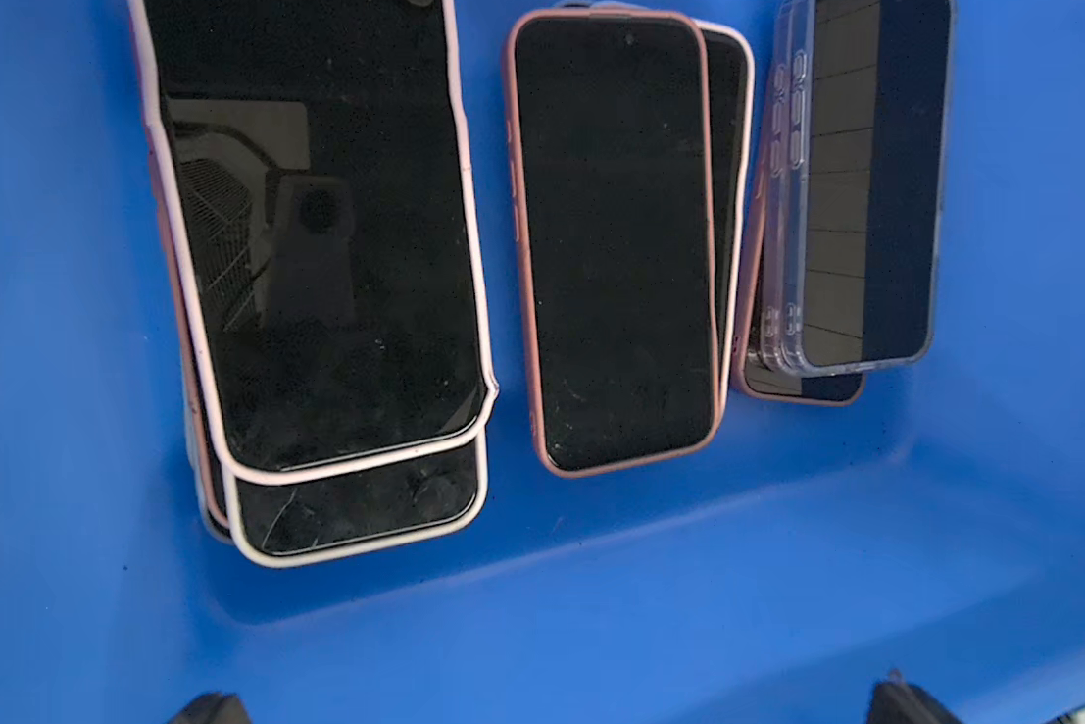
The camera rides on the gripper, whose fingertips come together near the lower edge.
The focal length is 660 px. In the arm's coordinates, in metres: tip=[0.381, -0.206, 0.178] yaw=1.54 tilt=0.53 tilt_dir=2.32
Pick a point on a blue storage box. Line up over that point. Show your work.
Blue storage box: at (554, 703)
Where the gripper would land: (384, 481)
Gap right in the image ≈ 0.049 m
Gap up in the image ≈ -0.069 m
Image right, in the arm's axes = (cos(yaw), sin(yaw)) = (cos(1.54), sin(1.54)) = (0.031, 1.000)
Image up, in the arm's axes = (-sin(yaw), cos(yaw)) = (-1.000, 0.031)
Move = gap right · image right + gap up · image up = 0.049 · (0.031, 1.000) + (-0.069) · (-1.000, 0.031) = (0.071, 0.047) m
Target = tip + move = (0.381, -0.206) + (0.071, 0.047) = (0.452, -0.159) m
Length of the move = √(0.071² + 0.047²) = 0.085 m
Lined up already (within 0.02 m)? 0.085 ≥ 0.02, so no
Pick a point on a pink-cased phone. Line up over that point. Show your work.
Pink-cased phone: at (548, 13)
Where the gripper would land: (384, 481)
Gap right in the image ≈ 0.056 m
Gap up in the image ≈ 0.135 m
Image right, in the arm's axes = (cos(yaw), sin(yaw)) = (cos(1.54), sin(1.54)) = (0.031, 1.000)
Image up, in the arm's axes = (-sin(yaw), cos(yaw)) = (-1.000, 0.031)
Move = gap right · image right + gap up · image up = 0.056 · (0.031, 1.000) + 0.135 · (-1.000, 0.031) = (-0.133, 0.060) m
Target = tip + move = (0.381, -0.206) + (-0.133, 0.060) = (0.248, -0.146) m
Length of the move = √((-0.133)² + 0.060²) = 0.146 m
Lined up already (within 0.02 m)? 0.146 ≥ 0.02, so no
